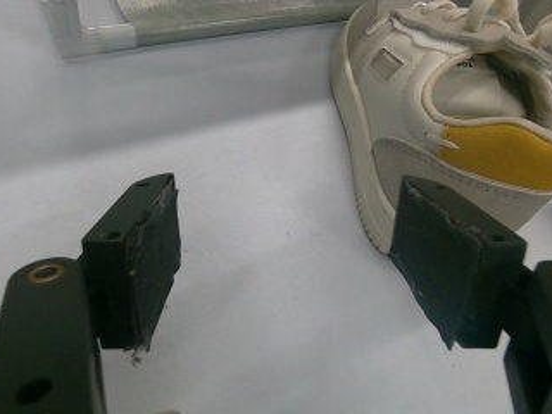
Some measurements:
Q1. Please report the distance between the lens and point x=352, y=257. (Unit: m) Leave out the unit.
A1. 0.158

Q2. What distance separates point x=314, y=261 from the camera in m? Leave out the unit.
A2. 0.153

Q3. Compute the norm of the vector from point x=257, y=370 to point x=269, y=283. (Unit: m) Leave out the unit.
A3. 0.031

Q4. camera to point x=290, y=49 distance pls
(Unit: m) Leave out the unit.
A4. 0.218

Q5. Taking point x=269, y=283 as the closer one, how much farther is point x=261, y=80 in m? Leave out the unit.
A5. 0.056

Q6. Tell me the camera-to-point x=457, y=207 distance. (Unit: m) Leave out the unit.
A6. 0.085

